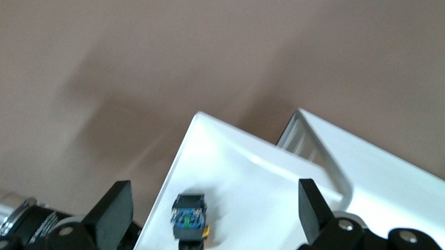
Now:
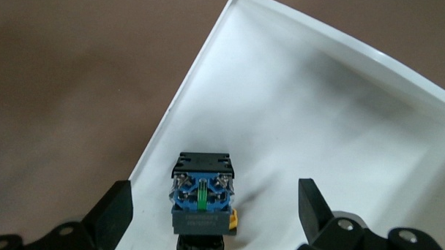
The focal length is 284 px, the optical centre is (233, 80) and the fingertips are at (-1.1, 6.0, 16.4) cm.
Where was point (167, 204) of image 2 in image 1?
[170, 224]
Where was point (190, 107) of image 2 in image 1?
[180, 170]
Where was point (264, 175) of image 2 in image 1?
[226, 205]
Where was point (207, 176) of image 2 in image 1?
[188, 209]
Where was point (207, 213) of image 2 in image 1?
[190, 229]
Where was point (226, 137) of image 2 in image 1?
[202, 185]
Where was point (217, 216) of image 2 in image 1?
[195, 230]
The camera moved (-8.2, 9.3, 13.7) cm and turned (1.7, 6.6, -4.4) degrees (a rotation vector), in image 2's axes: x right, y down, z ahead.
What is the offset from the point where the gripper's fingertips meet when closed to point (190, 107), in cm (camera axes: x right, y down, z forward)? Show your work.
Match in image 1: (180, 170)
Lens distortion: small
With the camera's turn undone = (180, 170) rotated by (-1.7, -6.6, 4.4) degrees = (137, 176)
Disparity in y = 176 − 107 = 69 px
Pixels from centre = 176 − 80 = 96 px
Depth = (focal length × move down − pixels from centre × move ahead) / disparity = (284 × 9.3 − 96 × 13.7) / 69 = (2641.2 − 1315.2) / 69 = 1326 / 69 = 19.2 cm
Right of the camera = (x − centre x) × depth / focal length = (190 − 233) × 19.2 / 284 = -2.9 cm
Down from the camera = (y − centre y) × depth / focal length = (107 − 80) × 19.2 / 284 = 1.8 cm
Offset = (right, down, depth) − fingertips = (-2.9, 1.8, 19.2) − (-1.1, 6.0, 16.4) = (-1.8, -4.2, 2.8) cm
Would the fingertips close on that exact spot? no
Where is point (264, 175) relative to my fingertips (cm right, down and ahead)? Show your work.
Match in image 1: (226, 205)
Lens distortion: small
With the camera's turn undone = (226, 205) rotated by (-1.7, -6.6, 4.4) degrees = (183, 215)
Disparity in x = 183 − 264 = -81 px
Pixels from centre = 183 − 233 = -50 px
Depth = (focal length × move right − pixels from centre × move ahead) / disparity = (284 × (-8.2) − (-50) × 13.7) / (-81) = (-2328.8 − (-685)) / (-81) = -1643.8 / (-81) = 20.3 cm
Right of the camera = (x − centre x) × depth / focal length = (264 − 233) × 20.3 / 284 = 2.2 cm
Down from the camera = (y − centre y) × depth / focal length = (175 − 80) × 20.3 / 284 = 6.8 cm
Offset = (right, down, depth) − fingertips = (2.2, 6.8, 20.3) − (-1.1, 6.0, 16.4) = (3.3, 0.8, 3.9) cm
Would the fingertips close on that exact spot? no
